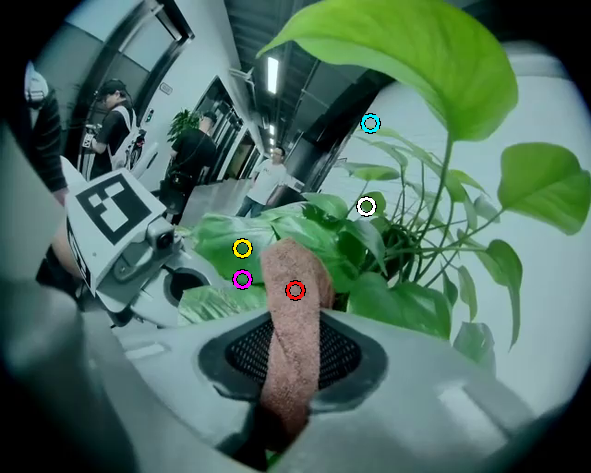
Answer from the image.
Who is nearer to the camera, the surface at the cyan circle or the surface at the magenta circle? surface at the magenta circle
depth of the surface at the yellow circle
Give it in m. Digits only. 0.161
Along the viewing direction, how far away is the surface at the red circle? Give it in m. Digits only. 0.068
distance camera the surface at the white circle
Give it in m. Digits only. 0.374
